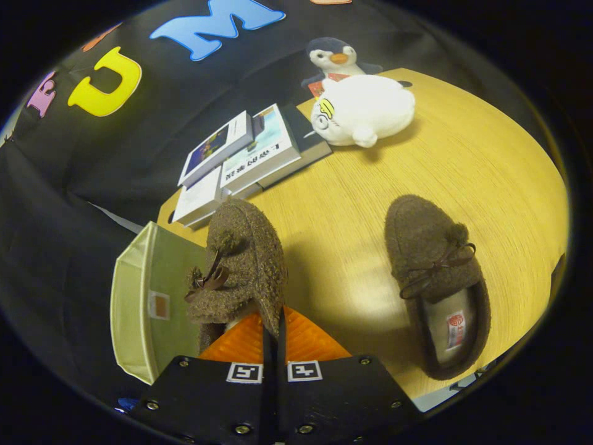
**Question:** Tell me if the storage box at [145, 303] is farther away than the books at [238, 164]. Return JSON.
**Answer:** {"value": false}

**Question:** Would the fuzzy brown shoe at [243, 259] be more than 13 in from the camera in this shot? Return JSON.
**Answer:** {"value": false}

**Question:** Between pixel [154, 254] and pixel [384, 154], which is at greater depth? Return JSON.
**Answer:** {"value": "pixel [384, 154]"}

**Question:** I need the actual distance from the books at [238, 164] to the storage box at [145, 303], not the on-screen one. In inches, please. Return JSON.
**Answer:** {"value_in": 13}

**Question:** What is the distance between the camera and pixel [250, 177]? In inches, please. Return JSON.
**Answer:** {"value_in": 14}

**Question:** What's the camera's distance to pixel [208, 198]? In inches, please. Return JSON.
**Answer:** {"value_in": 15}

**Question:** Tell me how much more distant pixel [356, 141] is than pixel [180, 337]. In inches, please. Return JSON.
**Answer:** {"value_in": 4}

